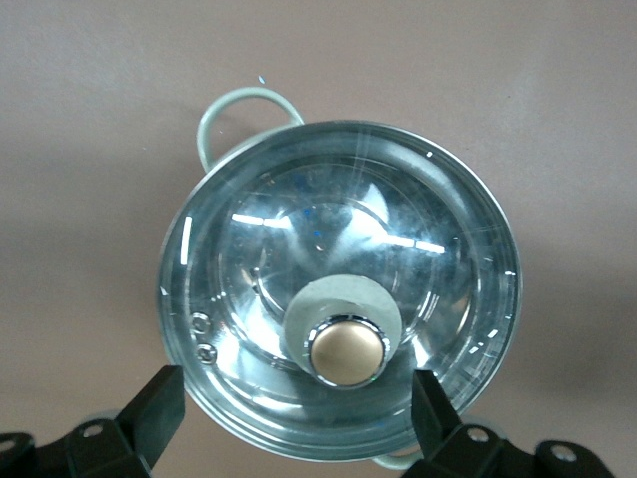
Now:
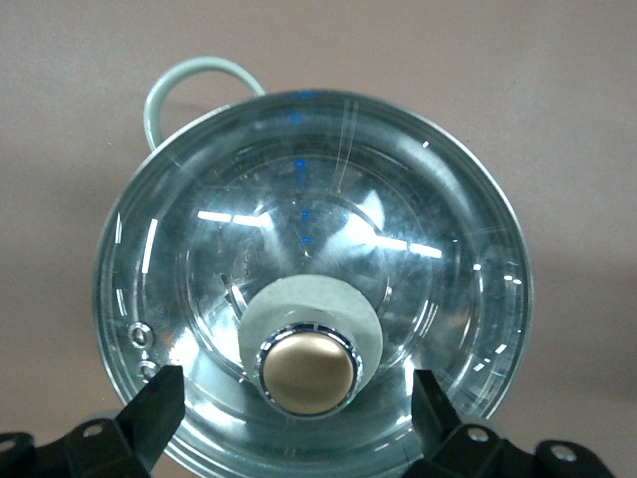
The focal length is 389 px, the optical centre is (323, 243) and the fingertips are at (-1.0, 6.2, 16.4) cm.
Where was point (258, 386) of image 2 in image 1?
[305, 364]
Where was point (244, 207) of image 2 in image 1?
[271, 210]
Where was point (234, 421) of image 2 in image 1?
[269, 394]
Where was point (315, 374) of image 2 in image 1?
[353, 354]
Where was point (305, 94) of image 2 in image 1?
[328, 124]
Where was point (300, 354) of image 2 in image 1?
[341, 338]
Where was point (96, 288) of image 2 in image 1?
[158, 284]
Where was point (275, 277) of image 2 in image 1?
[302, 272]
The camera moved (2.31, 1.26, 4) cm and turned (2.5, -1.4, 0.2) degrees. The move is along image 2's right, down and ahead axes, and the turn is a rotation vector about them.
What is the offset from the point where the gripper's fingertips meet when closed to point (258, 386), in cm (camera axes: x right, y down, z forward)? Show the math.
Match in image 1: (305, 364)
Lens distortion: small
Without the rotation = (305, 364) rotated by (-2.5, 1.4, -0.2) degrees = (315, 383)
Parallax in x = 315 - 258 = 57 px
Pixels from centre = 315 - 323 = -8 px
Depth = (focal length * move right - pixels from centre * move ahead) / parallax = (389 * 2.31 - (-8) * 4) / 57 = (898.59 - (-32)) / 57 = 930.59 / 57 = 16.3 cm
Right of the camera = (x - centre x) * depth / focal length = (258 - 323) * 16.3 / 389 = -2.7 cm
Down from the camera = (y - centre y) * depth / focal length = (386 - 243) * 16.3 / 389 = 6.0 cm
From the fingertips = (right, down, depth) - fingertips = (-2.7, 6.0, 16.3) - (-1.0, 6.2, 16.4) = (-1.7, -0.2, -0.1) cm
Between the fingers? yes
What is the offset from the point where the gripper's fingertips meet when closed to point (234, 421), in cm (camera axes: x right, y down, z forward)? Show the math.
Match in image 1: (269, 394)
Lens distortion: small
Without the rotation = (269, 394) rotated by (-2.5, 1.4, -0.2) degrees = (278, 414)
Parallax in x = 278 - 234 = 44 px
Pixels from centre = 278 - 323 = -45 px
Depth = (focal length * move right - pixels from centre * move ahead) / parallax = (389 * 2.31 - (-45) * 4) / 44 = (898.59 - (-180)) / 44 = 1078.59 / 44 = 24.5 cm
Right of the camera = (x - centre x) * depth / focal length = (234 - 323) * 24.5 / 389 = -5.6 cm
Down from the camera = (y - centre y) * depth / focal length = (421 - 243) * 24.5 / 389 = 11.2 cm
From the fingertips = (right, down, depth) - fingertips = (-5.6, 11.2, 24.5) - (-1.0, 6.2, 16.4) = (-4.6, 5.0, 8.1) cm
Between the fingers? no
